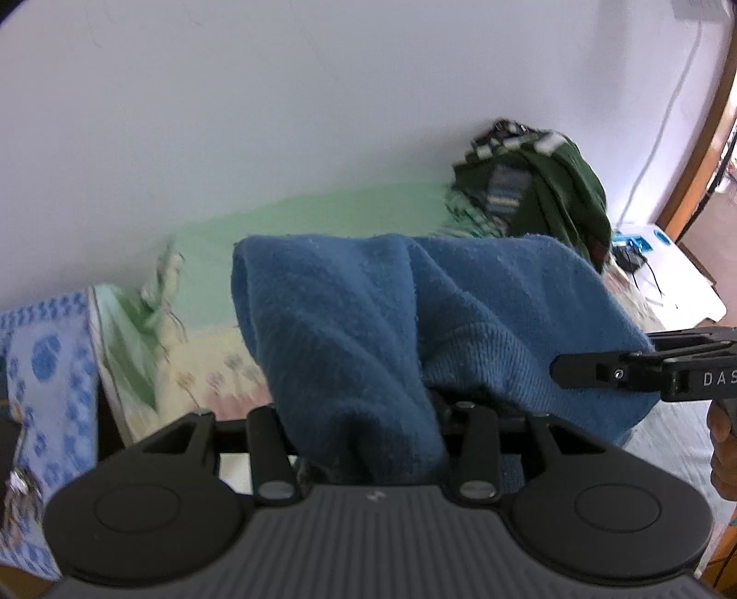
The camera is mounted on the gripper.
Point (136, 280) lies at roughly 504 millimetres from the camera.
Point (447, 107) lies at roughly 500 millimetres from the camera.
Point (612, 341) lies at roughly 147 millimetres from the camera.
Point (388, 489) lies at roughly 63 millimetres from the camera.
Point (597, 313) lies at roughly 152 millimetres from the camera.
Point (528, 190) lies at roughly 467 millimetres from the camera.
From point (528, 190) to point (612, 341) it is 389 millimetres.
